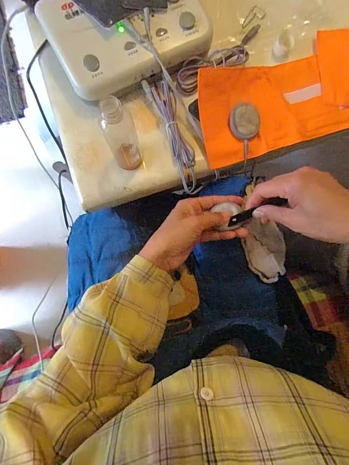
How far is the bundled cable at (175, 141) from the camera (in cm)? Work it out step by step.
Endpoints: (145, 80), (192, 194)
Physical span ≈ 17.6 cm
Span in the image = √((192 − 145)² + (194 − 80)²) = 123 px
Focal length ≈ 260 px
Distance = focal length × physical span / span in the image = 260 × 17.6 / 123 = 37.2 cm
